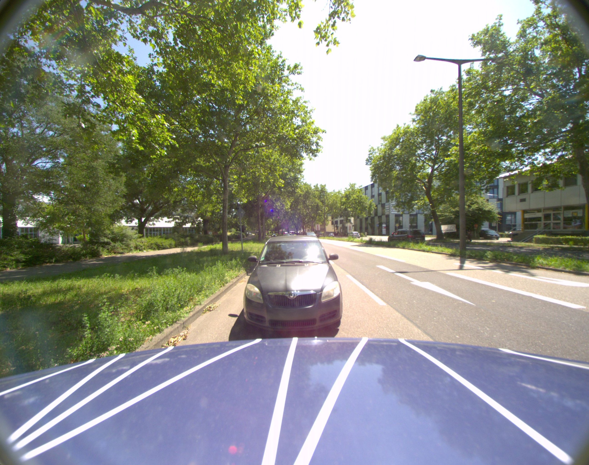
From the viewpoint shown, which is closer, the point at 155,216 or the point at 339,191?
the point at 155,216

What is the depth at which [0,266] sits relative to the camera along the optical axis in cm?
847

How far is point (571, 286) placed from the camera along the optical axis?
5.83 metres

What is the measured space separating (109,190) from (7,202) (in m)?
4.53

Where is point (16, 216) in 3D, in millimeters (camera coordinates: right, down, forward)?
(-16169, -1027, 11961)

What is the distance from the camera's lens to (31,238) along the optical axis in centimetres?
1257

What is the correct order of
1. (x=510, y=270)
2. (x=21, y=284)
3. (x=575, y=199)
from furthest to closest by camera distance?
1. (x=575, y=199)
2. (x=510, y=270)
3. (x=21, y=284)

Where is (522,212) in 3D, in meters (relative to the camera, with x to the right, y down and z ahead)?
(29.42, -2.92, 26.77)

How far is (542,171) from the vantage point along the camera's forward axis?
15.2 meters

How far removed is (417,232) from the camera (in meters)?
19.0

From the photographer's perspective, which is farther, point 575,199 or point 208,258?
point 575,199

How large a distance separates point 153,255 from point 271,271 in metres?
15.3

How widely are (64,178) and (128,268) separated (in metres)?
6.23

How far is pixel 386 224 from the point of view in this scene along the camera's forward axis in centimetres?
6423

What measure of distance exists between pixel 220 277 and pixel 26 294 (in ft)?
15.7

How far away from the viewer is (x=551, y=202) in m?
23.1

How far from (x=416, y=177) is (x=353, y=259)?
20211 mm

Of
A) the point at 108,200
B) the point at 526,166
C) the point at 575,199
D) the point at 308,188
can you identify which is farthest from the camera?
the point at 308,188

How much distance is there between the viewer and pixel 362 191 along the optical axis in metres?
65.6

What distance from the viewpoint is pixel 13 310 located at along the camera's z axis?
4.21m

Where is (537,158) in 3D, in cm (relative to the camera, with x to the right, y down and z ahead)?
(1876, -590, 1602)

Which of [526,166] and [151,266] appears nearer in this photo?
[151,266]

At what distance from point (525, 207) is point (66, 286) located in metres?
40.8
